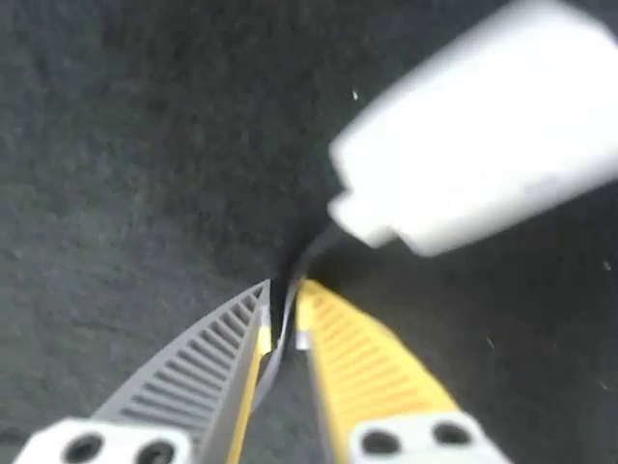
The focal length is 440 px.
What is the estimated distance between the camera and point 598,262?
0.114m

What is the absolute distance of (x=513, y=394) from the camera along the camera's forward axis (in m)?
0.129

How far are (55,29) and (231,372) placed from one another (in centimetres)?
9.5

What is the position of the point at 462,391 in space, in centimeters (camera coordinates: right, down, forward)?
(4.8, 4.9, 13.1)

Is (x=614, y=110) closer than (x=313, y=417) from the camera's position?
Yes

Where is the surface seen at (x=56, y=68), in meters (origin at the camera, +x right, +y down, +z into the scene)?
(-0.063, -0.041, 0.114)

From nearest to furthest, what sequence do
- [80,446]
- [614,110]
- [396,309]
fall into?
[80,446] < [614,110] < [396,309]

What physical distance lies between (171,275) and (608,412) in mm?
134

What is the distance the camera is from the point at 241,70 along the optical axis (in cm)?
10.9

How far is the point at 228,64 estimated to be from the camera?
0.357 feet

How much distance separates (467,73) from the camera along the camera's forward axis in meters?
0.103

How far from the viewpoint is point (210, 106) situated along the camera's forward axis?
0.113 metres

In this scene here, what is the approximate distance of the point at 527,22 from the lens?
3.88 inches

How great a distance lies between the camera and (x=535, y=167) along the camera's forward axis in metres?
0.108

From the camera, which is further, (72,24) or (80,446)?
(72,24)

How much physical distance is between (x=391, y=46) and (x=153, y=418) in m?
0.094

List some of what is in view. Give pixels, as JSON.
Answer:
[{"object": "thin black cord", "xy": [310, 246]}]
